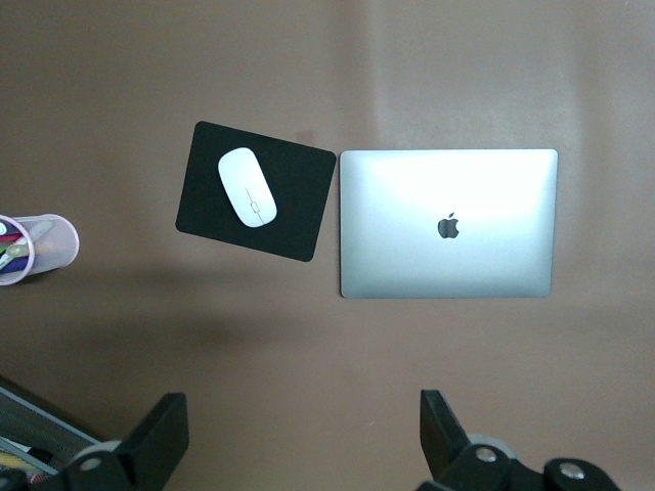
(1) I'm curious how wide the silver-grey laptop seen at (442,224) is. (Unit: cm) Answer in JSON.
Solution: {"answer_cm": 20.8}
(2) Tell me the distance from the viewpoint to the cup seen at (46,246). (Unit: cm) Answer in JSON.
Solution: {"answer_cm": 53.6}
